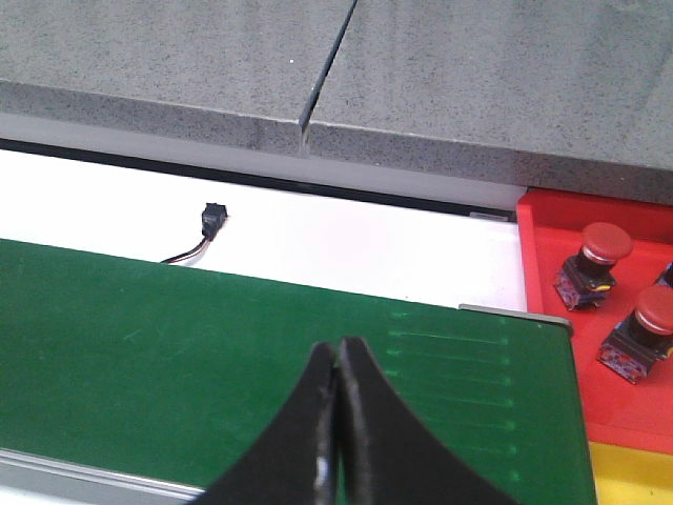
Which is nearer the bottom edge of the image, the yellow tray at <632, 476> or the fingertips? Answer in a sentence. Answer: The yellow tray at <632, 476> is nearer the bottom of the image than the fingertips.
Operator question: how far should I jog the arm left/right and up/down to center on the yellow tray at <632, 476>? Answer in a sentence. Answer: Move 7.8 in to the right and 7.9 in down to align with the yellow tray at <632, 476>.
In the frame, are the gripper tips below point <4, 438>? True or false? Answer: False.
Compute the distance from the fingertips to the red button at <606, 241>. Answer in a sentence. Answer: That's about 14.1 in.
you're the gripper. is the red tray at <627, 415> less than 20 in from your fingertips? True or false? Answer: true
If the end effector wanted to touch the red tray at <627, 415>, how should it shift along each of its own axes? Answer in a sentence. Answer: The fingertips will meet the red tray at <627, 415> after a gripper-frame move of 8.4 in to the right, 7.4 in down and 8.7 in forward.
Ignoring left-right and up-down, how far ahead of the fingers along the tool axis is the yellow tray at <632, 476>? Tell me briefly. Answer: Approx. 7.0 in.
